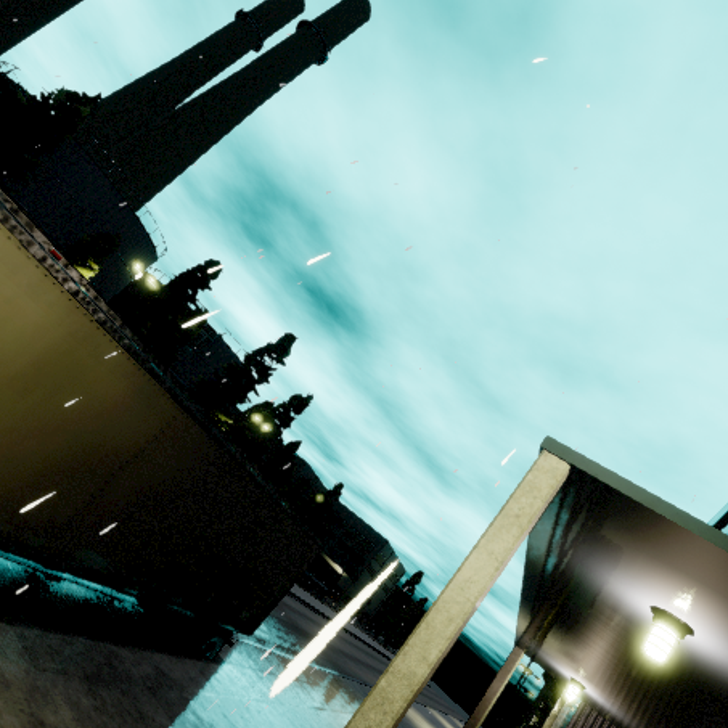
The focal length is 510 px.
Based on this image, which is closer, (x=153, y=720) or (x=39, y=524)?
(x=39, y=524)

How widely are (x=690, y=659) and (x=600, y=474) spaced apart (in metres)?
3.36

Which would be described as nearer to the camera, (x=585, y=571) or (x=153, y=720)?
(x=585, y=571)

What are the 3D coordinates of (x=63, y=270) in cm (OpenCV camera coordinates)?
(-303, -93, 524)

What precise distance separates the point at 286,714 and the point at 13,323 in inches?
474

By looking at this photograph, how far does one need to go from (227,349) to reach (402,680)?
55.3 metres

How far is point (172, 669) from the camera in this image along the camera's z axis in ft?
31.4

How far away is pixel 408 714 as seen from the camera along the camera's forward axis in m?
34.0

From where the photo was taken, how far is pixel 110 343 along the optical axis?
602 centimetres

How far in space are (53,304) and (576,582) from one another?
6.83 m

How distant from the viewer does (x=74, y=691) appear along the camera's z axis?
6.50 metres

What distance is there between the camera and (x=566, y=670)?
37.7 ft

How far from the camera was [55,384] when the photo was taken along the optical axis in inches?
226

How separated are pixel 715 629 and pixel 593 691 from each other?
828 centimetres

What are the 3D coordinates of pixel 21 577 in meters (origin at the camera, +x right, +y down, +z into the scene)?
(-5.37, 3.37, 8.04)

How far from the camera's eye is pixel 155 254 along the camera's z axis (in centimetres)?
4788

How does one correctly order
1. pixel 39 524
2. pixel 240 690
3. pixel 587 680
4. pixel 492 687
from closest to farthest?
1. pixel 39 524
2. pixel 587 680
3. pixel 240 690
4. pixel 492 687

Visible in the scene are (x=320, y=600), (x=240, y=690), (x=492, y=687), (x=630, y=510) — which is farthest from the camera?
(x=320, y=600)

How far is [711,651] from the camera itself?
5065mm

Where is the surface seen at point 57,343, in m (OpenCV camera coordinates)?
(-3.28, -0.21, 5.54)

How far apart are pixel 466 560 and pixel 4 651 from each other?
5.84 meters

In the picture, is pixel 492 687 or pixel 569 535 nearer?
pixel 569 535

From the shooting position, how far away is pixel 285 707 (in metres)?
13.1
